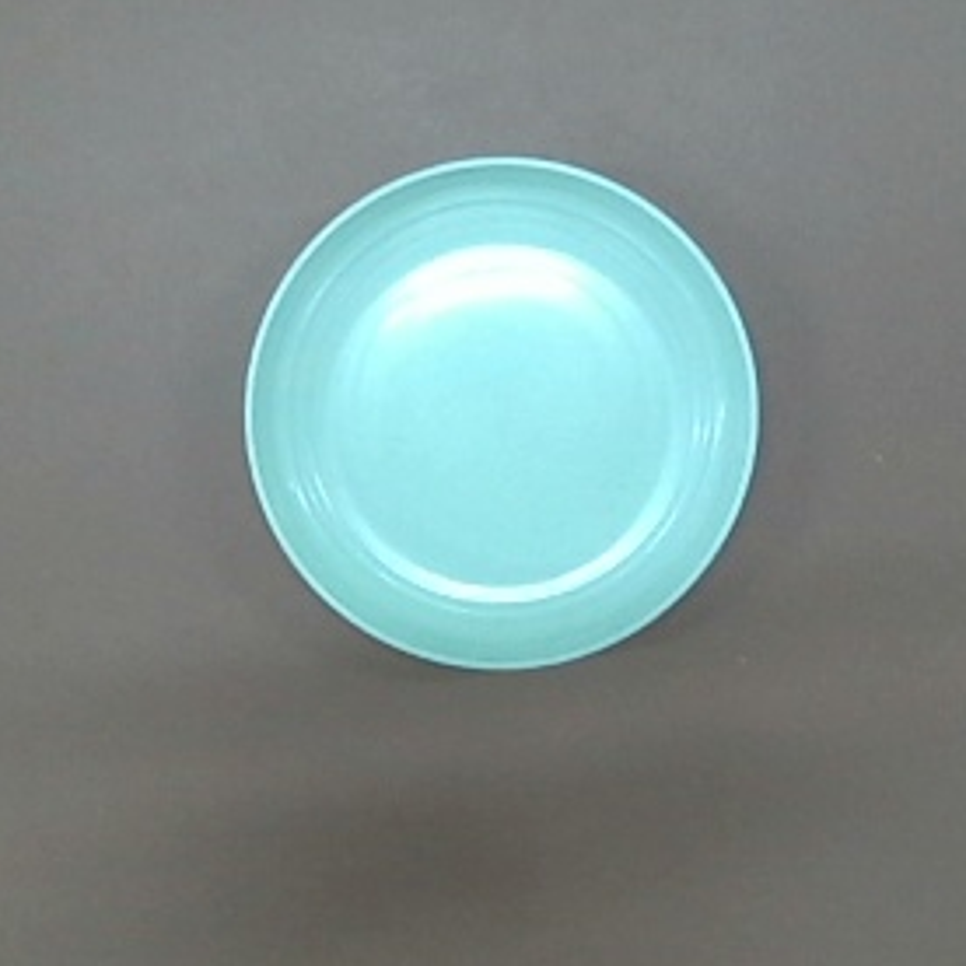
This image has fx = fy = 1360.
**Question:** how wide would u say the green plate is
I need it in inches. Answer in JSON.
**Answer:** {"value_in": 7.7}

